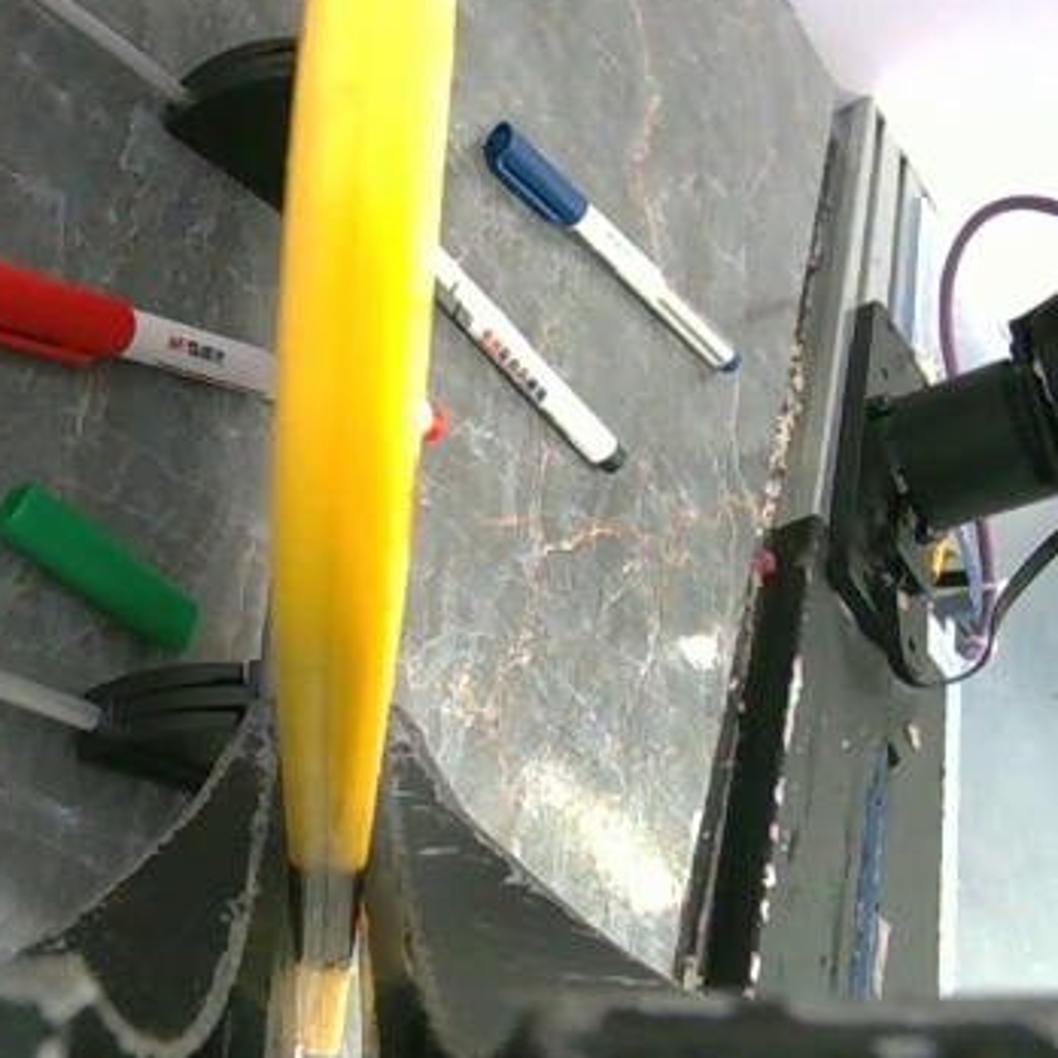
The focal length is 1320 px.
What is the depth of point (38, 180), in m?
0.268
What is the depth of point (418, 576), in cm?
32.4
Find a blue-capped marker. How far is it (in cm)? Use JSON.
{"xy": [521, 165], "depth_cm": 41.0}
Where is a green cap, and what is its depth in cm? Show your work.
Location: (47, 530)
Endpoints: (3, 500), (193, 631)
Apparent size = sqrt((193 - 3)**2 + (631 - 500)**2) = 231 px
True size ~ 4.5 cm
Depth = focal length * true size / apparent size = 1320 * 4.5 / 231 = 25.7 cm
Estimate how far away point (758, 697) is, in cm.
45.3
